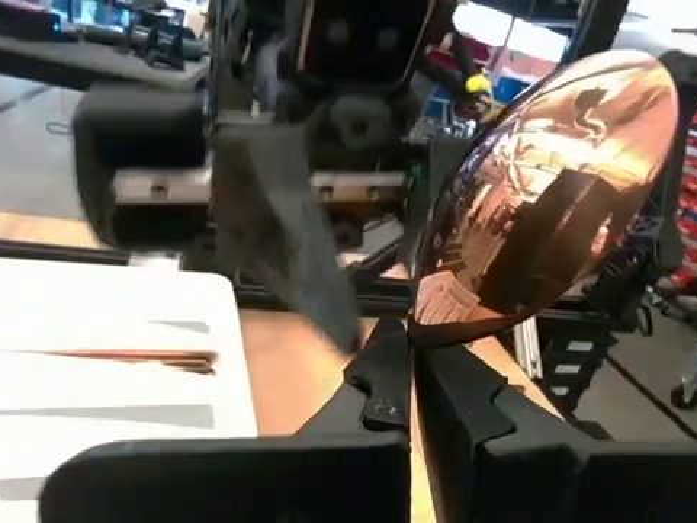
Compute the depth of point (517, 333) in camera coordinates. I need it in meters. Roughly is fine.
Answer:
0.57 m
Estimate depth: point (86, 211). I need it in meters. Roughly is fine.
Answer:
0.17 m
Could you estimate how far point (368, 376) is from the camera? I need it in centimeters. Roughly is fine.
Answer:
8 cm
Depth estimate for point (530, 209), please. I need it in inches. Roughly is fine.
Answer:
3 in
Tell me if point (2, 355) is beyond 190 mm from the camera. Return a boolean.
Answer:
true
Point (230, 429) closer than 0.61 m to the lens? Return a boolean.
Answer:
true
